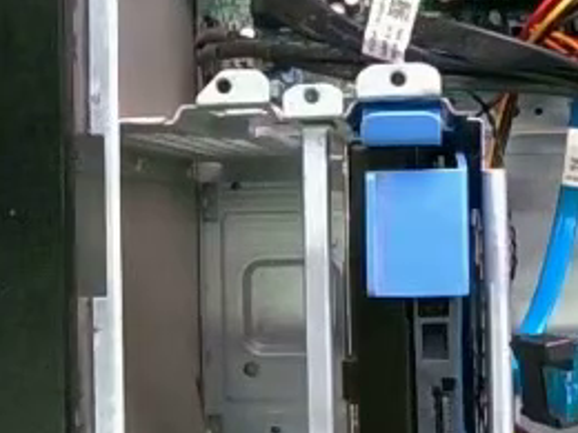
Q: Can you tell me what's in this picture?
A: It shows the inside of what looks like a desktop computer, with a metal bay frame, a blue plastic piece holding a dark component, and cables around it.
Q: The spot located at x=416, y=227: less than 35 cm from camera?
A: Yes
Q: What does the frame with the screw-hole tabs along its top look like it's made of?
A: It looks like it's made of bare, silvery sheet metal.
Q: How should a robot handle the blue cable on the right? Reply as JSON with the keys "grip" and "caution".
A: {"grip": "hold it by its black connector rather than by the cable itself", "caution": "don't yank or sharply bend the cable, and release any latch before pulling"}
